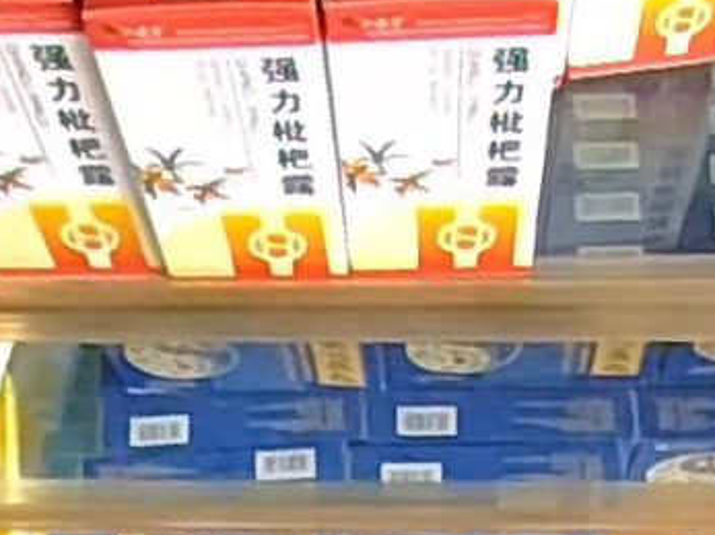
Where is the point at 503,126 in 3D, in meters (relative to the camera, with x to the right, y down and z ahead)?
(0.039, -0.038, 0.369)

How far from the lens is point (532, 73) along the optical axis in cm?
35.2

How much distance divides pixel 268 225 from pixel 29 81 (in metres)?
0.09

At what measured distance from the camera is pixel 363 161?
1.257 ft

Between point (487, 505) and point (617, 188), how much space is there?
181 mm

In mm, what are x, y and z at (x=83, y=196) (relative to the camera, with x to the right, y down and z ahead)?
(-81, -21, 408)

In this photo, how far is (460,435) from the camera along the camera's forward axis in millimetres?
754

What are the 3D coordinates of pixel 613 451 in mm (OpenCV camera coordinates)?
(142, 103, 752)

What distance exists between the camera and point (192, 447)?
0.77 metres

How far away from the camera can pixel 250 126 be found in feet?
1.21

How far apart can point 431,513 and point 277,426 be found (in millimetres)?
104

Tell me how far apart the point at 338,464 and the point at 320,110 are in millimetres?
412

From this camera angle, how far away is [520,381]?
750 millimetres

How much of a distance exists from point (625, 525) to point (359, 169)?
0.39 m

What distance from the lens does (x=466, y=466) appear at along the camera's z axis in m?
0.75

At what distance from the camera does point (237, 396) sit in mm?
769

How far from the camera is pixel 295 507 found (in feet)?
2.39
